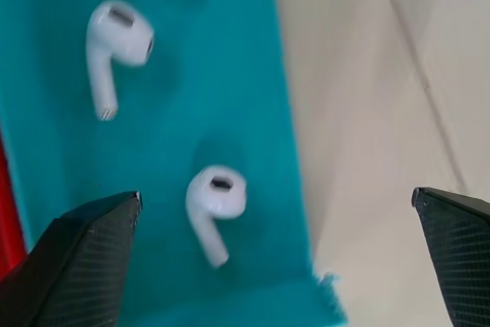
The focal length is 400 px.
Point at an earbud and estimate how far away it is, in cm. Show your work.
Pixel: (213, 209)
Endpoints: (200, 243), (227, 166)
Span in the image = √((227 − 200)² + (243 − 166)²) = 82 px
Actual span ≈ 3.1 cm
Distance from the camera = focal length × actual span / span in the image = 400 × 3.1 / 82 = 15.1 cm
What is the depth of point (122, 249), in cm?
8.3
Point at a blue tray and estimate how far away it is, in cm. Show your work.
Pixel: (62, 159)
Endpoints: (10, 161), (290, 97)
Span in the image = √((290 − 10)² + (161 − 97)²) = 287 px
Actual span ≈ 10.3 cm
Distance from the camera = focal length × actual span / span in the image = 400 × 10.3 / 287 = 14.4 cm
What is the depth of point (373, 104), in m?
0.174
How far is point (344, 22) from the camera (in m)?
0.169
